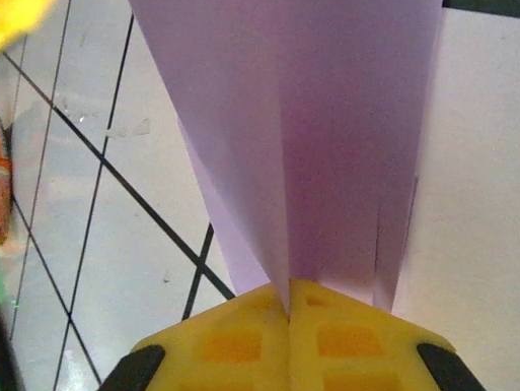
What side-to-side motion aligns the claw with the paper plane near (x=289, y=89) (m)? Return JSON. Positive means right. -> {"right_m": 0.001}
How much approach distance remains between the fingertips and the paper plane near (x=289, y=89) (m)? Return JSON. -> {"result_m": 0.042}
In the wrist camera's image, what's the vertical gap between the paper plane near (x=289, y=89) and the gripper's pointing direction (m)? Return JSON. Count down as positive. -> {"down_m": -0.038}
